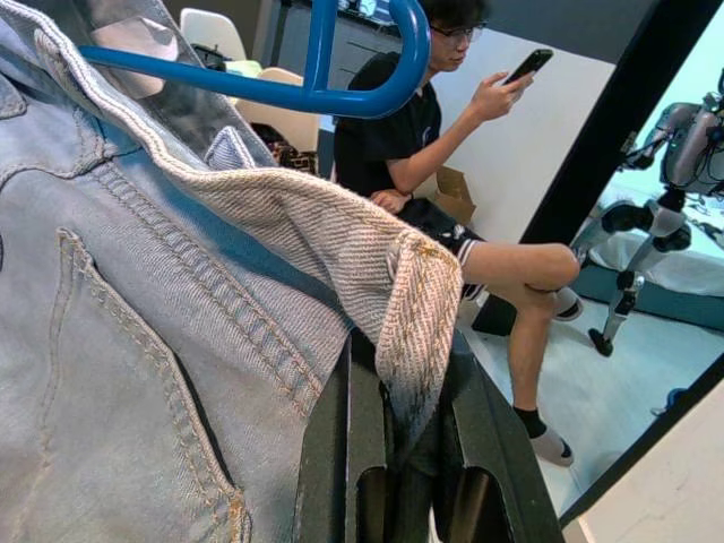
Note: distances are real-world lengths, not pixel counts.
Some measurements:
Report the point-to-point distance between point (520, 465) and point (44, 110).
roughly 19.9 cm
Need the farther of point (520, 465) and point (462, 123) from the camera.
point (462, 123)
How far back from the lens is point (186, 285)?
roughly 12.2 cm
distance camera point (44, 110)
roughly 17.3 cm
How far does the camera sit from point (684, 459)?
roughly 86.1 cm
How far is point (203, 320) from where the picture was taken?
roughly 11.6 cm
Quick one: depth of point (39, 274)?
roughly 15.7 cm
